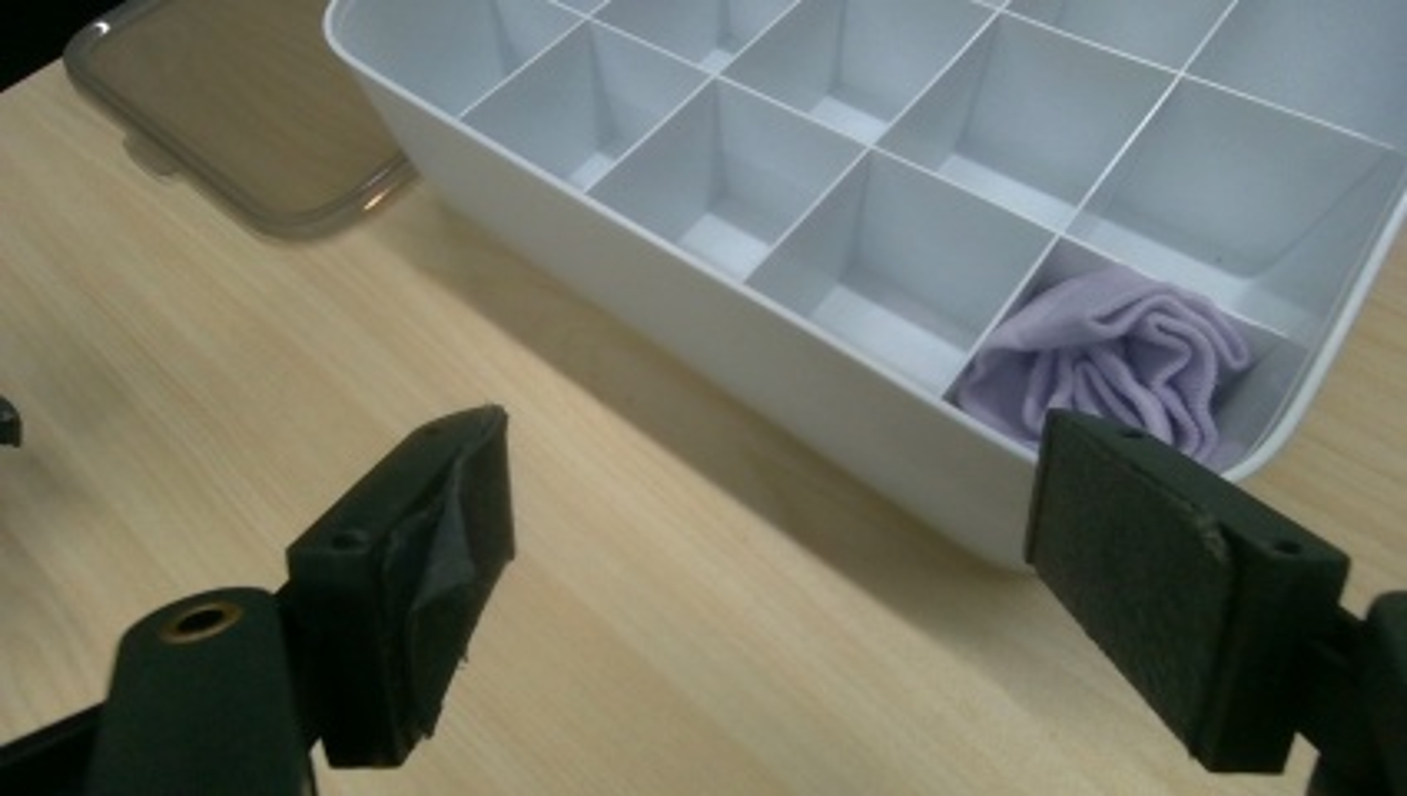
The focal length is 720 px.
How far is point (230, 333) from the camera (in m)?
0.282
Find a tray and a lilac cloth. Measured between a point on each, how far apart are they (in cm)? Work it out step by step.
Tray: pixel (808, 177), depth: about 24.7 cm
Lilac cloth: pixel (1119, 349), depth: about 17.7 cm
Gap across the image: about 9.2 cm
Depth gap = 24.7 - 17.7 = 7.0 cm
Total distance = sqrt(gap across the image^2 + depth gap^2) = sqrt(9.2^2 + 7.0^2) = 11.6 cm
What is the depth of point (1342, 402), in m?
0.223
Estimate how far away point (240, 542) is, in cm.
23.9
